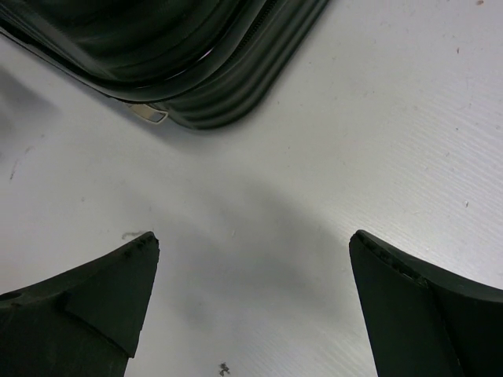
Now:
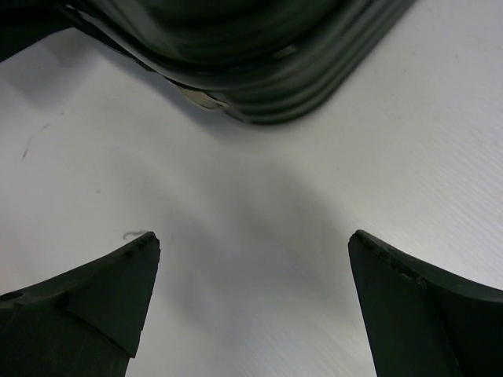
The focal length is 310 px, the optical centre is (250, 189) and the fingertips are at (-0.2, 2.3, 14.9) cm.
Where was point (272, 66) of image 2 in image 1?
[198, 70]
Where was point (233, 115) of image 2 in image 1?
[180, 122]
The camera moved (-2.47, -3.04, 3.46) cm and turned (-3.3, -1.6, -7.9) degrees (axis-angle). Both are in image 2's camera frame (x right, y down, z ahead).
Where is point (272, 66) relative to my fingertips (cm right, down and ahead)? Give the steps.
Match in image 1: (198, 70)
Lens distortion: small
Without the rotation = (198, 70) rotated by (3.3, 1.6, 7.9) degrees = (224, 44)
Disparity in x = 224 - 272 = -48 px
Pixels from centre = 224 - 250 = -26 px
Depth = (focal length * move right - pixels from centre * move ahead) / disparity = (310 * (-2.47) - (-26) * 3.46) / (-48) = (-765.7 - (-89.96)) / (-48) = -675.74 / (-48) = 14.1 cm
Right of the camera = (x - centre x) * depth / focal length = (272 - 250) * 14.1 / 310 = 1.0 cm
Down from the camera = (y - centre y) * depth / focal length = (66 - 189) * 14.1 / 310 = -5.6 cm
Offset = (right, down, depth) - fingertips = (1.0, -5.6, 14.1) - (-0.2, 2.3, 14.9) = (1.2, -7.9, -0.8) cm
If I closed now, would that point be between the fingertips? no
